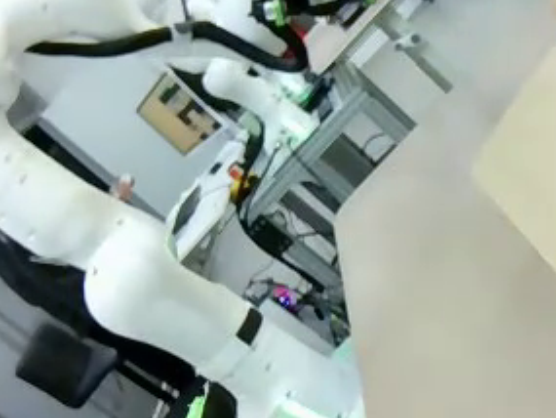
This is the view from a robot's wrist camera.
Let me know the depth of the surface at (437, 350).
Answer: From the lens, the surface at (437, 350) is about 60.7 cm away.
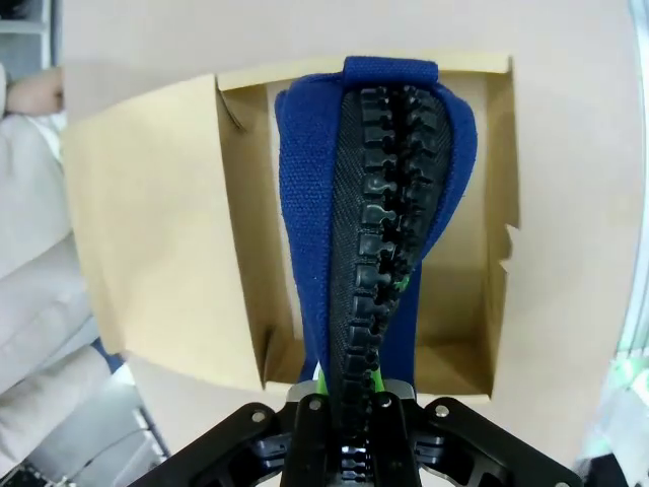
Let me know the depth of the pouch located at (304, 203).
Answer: From the lens, the pouch located at (304, 203) is about 9.0 cm away.
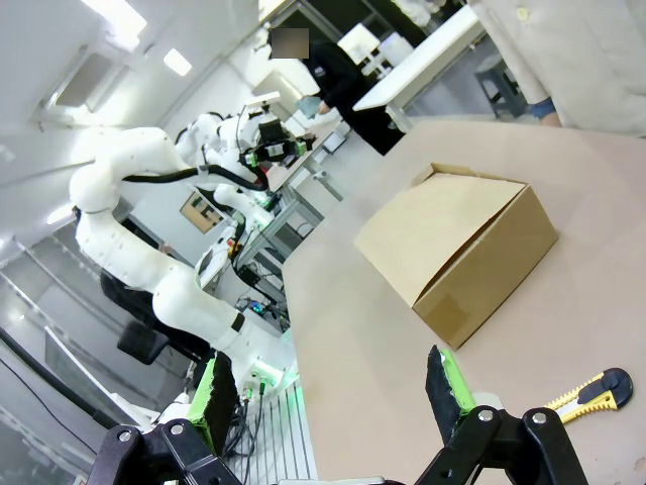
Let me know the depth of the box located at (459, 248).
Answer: From the lens, the box located at (459, 248) is about 36.4 cm away.
